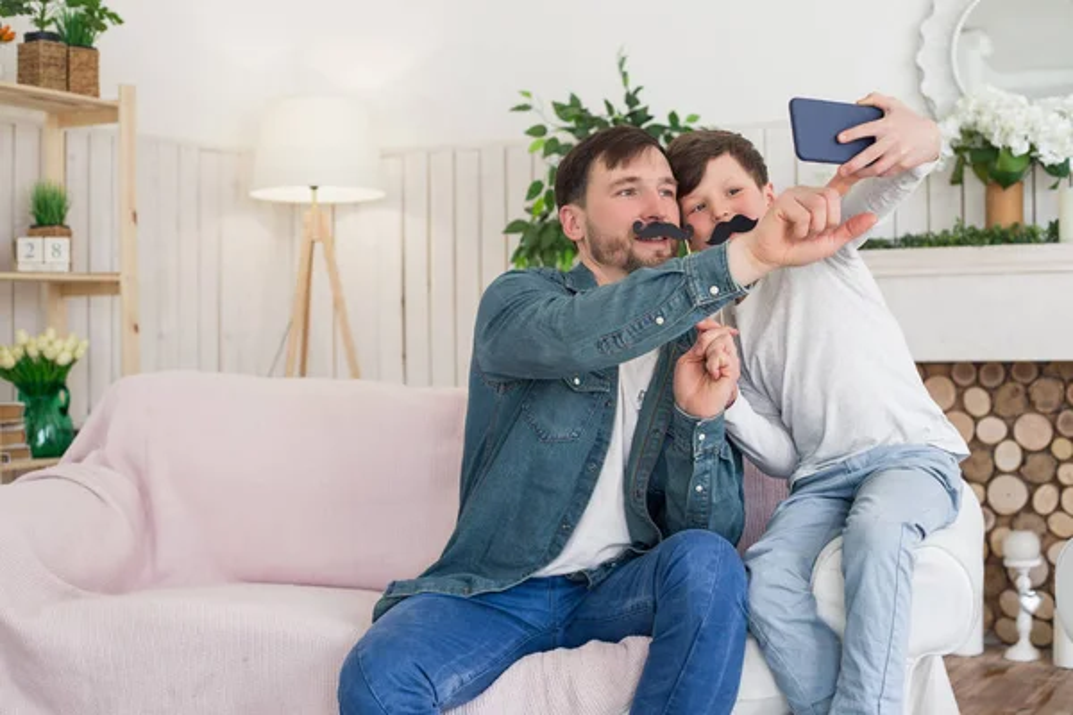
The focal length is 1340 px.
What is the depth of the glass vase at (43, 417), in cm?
346.5
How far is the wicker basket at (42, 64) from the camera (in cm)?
351.6
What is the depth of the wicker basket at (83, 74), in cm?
358.2
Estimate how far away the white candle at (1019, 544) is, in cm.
349.2
